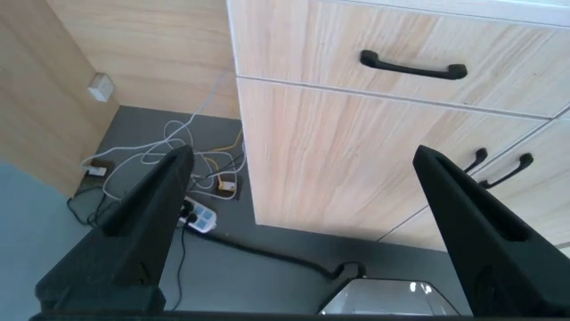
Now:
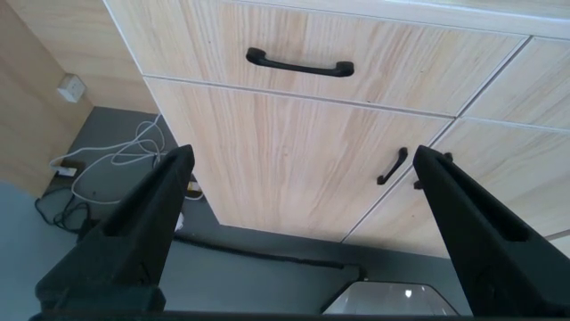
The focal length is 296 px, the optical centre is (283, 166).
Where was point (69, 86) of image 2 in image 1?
[100, 85]
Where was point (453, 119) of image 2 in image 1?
[548, 120]
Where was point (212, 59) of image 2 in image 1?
[318, 60]
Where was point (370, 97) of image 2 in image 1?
[469, 99]
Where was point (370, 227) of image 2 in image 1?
[415, 226]
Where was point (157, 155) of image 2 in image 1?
hidden
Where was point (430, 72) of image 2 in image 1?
[543, 75]
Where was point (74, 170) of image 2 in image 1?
[104, 170]
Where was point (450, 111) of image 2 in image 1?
[548, 113]
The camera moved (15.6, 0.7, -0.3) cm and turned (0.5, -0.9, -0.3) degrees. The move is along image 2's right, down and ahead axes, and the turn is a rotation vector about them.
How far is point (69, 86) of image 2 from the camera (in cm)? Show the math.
Same point in image 1: (100, 85)
Lens distortion: small
Without the rotation = (100, 85) rotated by (-0.5, 0.9, 0.3) degrees = (107, 88)
Parallax in x = 107 - 69 = 38 px
Pixels from centre = 107 - 283 = -176 px
Depth = (focal length * move right - pixels from centre * move ahead) / parallax = (296 * 15.6 - (-176) * (-0.3)) / 38 = (4617.6 - 52.8) / 38 = 4564.8 / 38 = 120.1 cm
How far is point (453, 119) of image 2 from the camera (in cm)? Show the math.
Same point in image 1: (548, 120)
Lens distortion: small
Without the rotation = (548, 120) rotated by (-0.5, 0.9, 0.3) degrees = (556, 123)
Parallax in x = 556 - 453 = 103 px
Pixels from centre = 556 - 283 = 273 px
Depth = (focal length * move right - pixels from centre * move ahead) / parallax = (296 * 15.6 - 273 * (-0.3)) / 103 = (4617.6 - (-81.9)) / 103 = 4699.5 / 103 = 45.6 cm
